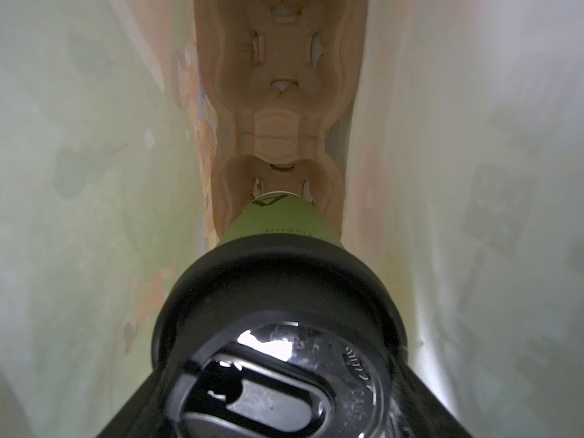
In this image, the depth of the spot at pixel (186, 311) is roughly 8.1 cm.
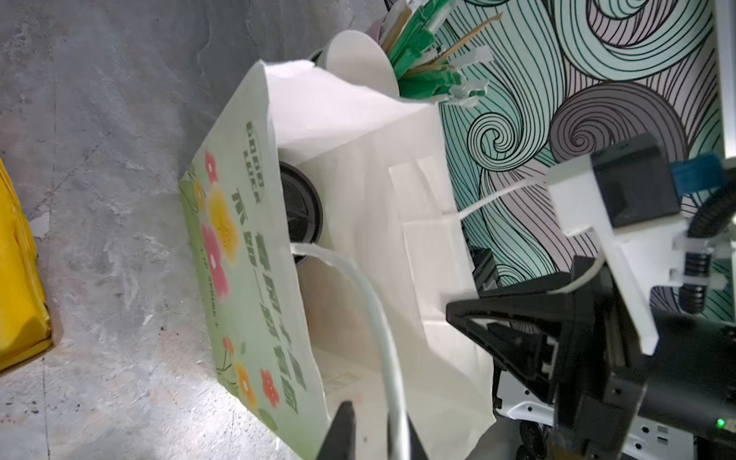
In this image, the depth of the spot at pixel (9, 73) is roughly 26.7 cm.
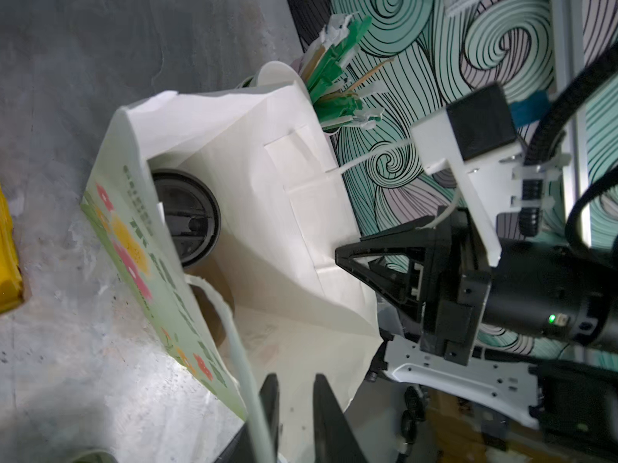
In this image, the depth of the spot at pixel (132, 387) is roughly 30.6 cm.
